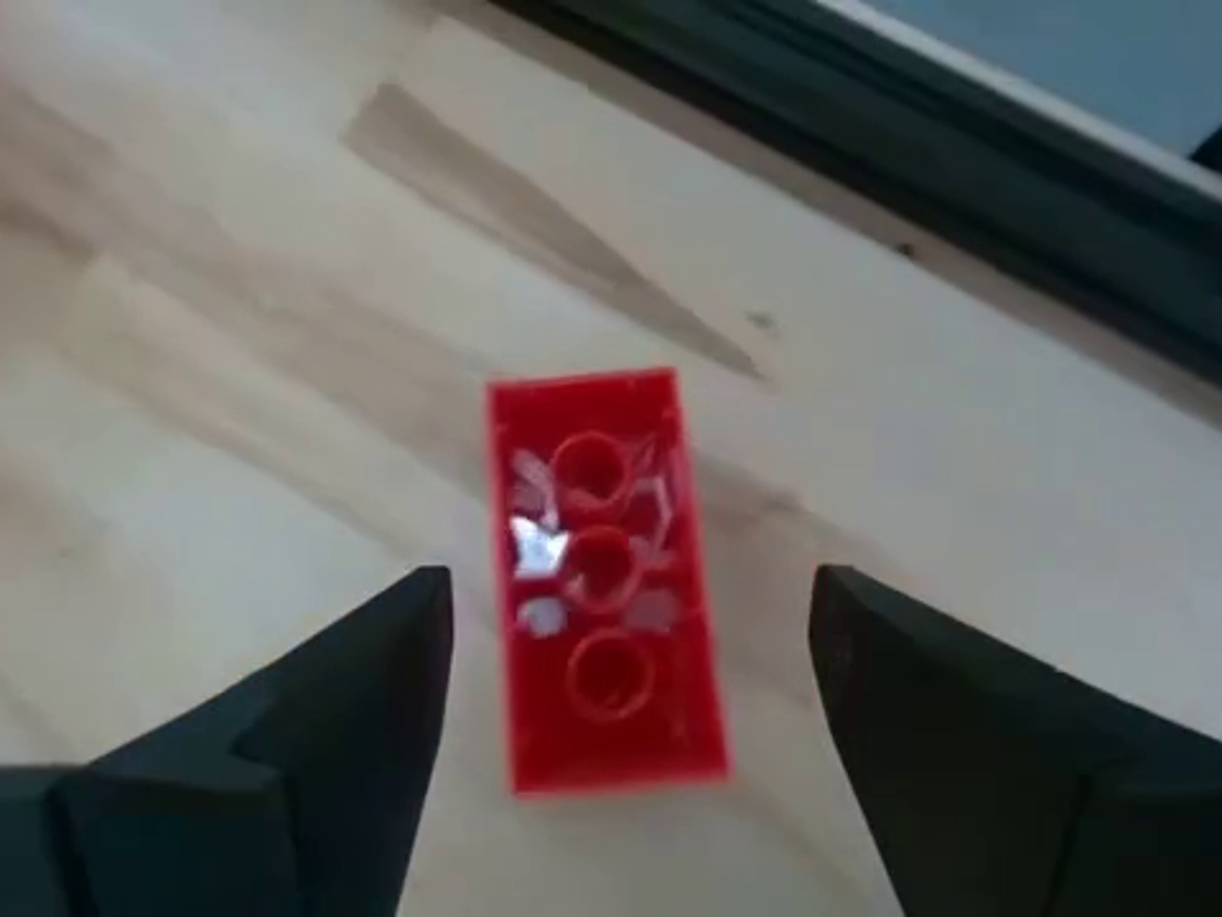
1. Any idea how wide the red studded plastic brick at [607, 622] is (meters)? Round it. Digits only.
0.03
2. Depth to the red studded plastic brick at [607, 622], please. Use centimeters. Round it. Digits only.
13
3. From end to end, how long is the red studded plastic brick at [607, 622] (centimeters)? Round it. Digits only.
6
